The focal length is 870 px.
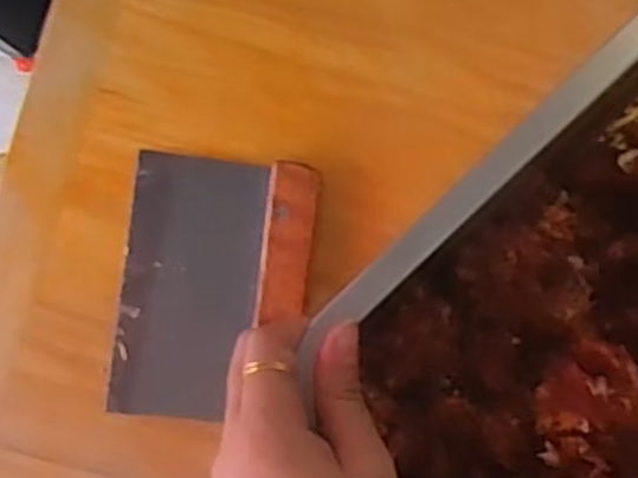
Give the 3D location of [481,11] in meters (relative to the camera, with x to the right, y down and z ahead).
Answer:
(0.094, -0.132, 0.500)

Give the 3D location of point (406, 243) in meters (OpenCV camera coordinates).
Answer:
(0.036, 0.002, 0.352)

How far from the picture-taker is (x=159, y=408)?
516 millimetres

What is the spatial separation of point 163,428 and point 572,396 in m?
0.255

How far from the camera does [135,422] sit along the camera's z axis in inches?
20.39

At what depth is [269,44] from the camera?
1.676 ft

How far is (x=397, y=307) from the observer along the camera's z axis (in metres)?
0.405

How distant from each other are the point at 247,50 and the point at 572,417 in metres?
0.278

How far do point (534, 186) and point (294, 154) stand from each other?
0.466 ft

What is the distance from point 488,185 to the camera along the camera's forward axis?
0.352 metres

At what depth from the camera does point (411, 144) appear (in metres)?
0.499

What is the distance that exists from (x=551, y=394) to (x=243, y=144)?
23.1 centimetres

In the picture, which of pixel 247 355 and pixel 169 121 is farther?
pixel 169 121

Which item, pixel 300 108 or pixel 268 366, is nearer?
pixel 268 366

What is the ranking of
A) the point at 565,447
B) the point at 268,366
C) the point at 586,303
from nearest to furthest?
the point at 268,366, the point at 565,447, the point at 586,303

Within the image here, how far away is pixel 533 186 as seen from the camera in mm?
439

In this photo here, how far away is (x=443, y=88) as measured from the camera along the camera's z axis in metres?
0.498

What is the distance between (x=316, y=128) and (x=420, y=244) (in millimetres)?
173

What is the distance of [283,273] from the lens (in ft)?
1.615

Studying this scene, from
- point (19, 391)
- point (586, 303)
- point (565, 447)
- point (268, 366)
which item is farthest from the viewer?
point (19, 391)

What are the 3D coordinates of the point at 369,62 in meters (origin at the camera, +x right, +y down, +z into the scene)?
(0.030, -0.103, 0.506)

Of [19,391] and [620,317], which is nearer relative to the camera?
[620,317]

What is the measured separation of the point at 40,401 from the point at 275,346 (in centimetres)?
22.8
